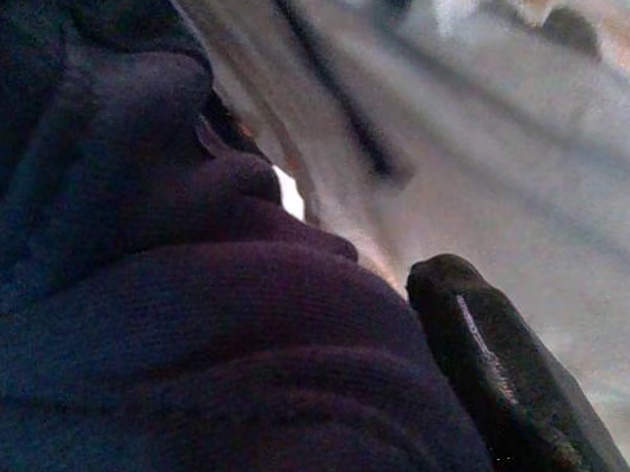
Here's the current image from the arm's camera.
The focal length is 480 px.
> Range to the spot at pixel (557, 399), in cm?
Maybe 6 cm.
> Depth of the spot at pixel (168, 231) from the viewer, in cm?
Around 6 cm.
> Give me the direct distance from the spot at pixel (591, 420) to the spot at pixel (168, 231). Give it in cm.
Close to 6 cm.
